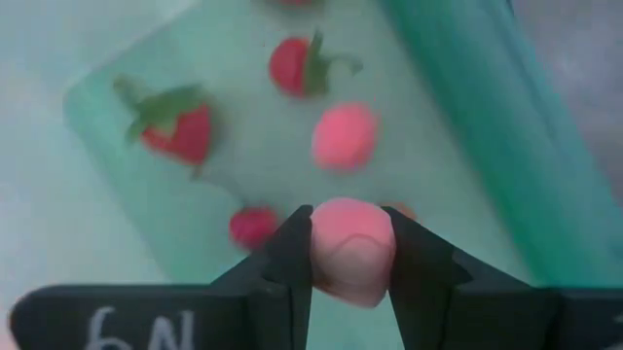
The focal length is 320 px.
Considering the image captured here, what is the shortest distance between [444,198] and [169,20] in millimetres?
165

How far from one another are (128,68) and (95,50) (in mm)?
20

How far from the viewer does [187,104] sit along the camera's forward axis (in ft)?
0.495

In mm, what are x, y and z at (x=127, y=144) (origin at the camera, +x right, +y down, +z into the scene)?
(-96, -15, 165)

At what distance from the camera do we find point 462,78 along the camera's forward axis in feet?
0.436

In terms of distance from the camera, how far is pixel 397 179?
16.0 cm

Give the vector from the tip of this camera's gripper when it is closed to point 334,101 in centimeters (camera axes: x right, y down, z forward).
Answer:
(0.1, -5.4, 5.0)

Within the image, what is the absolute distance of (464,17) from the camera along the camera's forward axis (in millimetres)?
112

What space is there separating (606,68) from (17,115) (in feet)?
0.988

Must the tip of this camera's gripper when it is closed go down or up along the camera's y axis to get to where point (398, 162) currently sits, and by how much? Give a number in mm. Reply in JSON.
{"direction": "up", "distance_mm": 24}

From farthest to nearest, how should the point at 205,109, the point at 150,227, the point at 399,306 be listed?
the point at 150,227 → the point at 205,109 → the point at 399,306

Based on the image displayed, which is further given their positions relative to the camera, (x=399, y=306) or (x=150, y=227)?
(x=150, y=227)

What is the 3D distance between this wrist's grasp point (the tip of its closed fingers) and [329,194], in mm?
54

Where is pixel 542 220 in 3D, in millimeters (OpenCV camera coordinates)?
(100, 20, 135)

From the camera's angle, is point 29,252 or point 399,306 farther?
point 29,252

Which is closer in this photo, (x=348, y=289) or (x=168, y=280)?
(x=348, y=289)

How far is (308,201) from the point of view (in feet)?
0.537

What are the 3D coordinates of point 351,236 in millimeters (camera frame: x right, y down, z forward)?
(11, 17, 85)

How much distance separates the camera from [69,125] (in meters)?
0.166

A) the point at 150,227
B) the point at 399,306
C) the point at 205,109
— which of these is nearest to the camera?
the point at 399,306

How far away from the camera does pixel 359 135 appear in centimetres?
12.9

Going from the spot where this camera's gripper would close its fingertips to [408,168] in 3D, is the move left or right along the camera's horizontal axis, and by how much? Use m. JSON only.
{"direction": "right", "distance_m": 0.039}

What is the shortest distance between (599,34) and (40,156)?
0.954ft

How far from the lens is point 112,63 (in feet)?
0.532

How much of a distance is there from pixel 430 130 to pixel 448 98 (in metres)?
0.017

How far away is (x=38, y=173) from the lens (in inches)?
6.63

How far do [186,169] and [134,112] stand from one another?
4.0 cm
